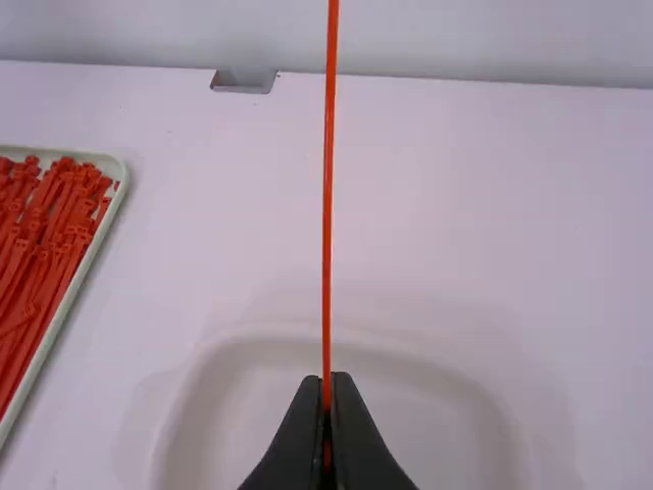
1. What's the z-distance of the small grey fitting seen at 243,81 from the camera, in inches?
Estimated at 15.9 inches.
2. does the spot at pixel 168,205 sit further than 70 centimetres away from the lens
no
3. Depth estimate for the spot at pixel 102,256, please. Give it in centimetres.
About 31.9 centimetres from the camera.
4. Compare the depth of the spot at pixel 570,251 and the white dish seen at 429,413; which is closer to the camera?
The white dish seen at 429,413, I think.
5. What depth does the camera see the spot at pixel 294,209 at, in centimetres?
Estimated at 32.1 centimetres.
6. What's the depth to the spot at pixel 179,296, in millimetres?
Around 297 millimetres.
